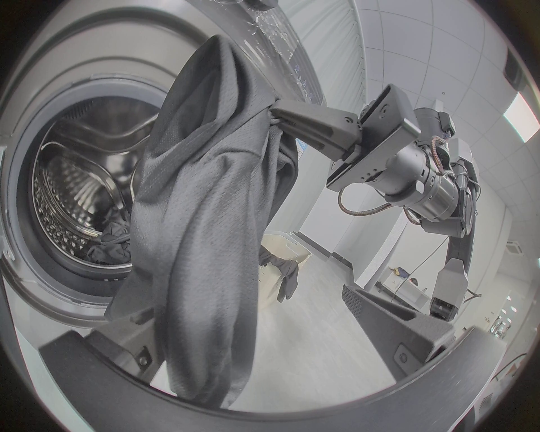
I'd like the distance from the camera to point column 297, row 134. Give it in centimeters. 11.4 centimeters
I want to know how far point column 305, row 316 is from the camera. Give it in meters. 0.787 meters
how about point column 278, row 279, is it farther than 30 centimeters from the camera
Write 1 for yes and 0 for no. 1
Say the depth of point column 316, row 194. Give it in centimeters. 233.9 centimeters
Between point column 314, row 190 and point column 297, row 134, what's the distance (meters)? 2.184 meters
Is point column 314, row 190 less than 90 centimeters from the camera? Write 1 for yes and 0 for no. 0
